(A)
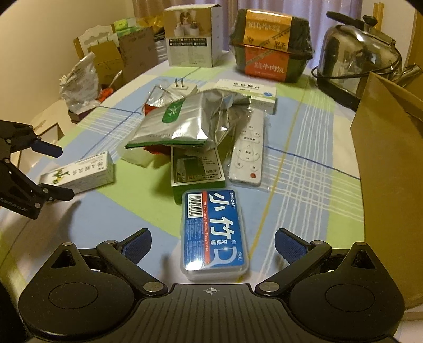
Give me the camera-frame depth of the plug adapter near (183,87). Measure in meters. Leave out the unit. 0.340
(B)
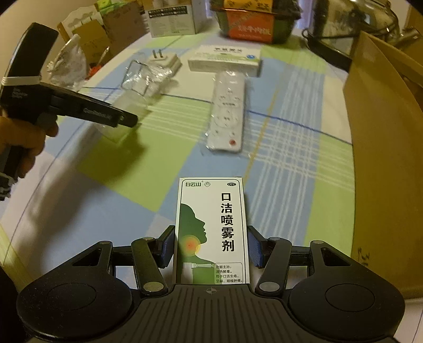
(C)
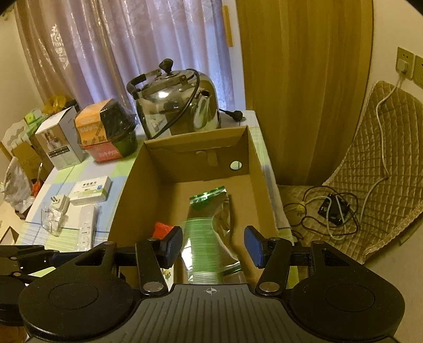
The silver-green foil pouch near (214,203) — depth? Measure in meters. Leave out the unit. 0.352
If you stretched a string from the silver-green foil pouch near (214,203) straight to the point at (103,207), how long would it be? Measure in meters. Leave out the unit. 0.294
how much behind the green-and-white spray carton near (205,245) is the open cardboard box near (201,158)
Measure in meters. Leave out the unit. 0.141
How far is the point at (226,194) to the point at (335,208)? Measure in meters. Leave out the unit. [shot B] 0.127
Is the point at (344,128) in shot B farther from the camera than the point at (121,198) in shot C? Nope
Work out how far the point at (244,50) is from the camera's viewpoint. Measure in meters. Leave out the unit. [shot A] 0.375
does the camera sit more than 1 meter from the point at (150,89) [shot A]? Nope
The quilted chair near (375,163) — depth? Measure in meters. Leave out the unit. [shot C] 0.494
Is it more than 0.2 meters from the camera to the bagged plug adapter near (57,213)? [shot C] Yep
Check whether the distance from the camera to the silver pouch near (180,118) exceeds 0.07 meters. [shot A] Yep
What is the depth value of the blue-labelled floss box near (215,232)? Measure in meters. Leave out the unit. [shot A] 0.163
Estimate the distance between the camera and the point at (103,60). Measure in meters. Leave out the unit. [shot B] 0.849
